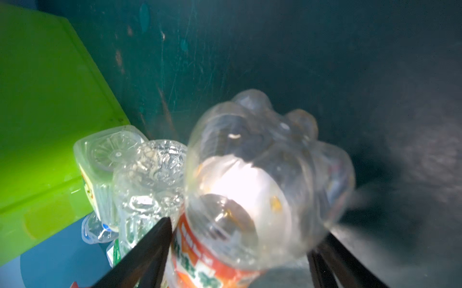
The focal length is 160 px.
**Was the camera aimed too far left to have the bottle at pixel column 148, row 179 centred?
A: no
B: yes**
A

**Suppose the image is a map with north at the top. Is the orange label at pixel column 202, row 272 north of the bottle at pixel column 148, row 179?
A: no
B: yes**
A

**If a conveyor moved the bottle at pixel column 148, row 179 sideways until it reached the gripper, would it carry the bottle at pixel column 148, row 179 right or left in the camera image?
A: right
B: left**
A

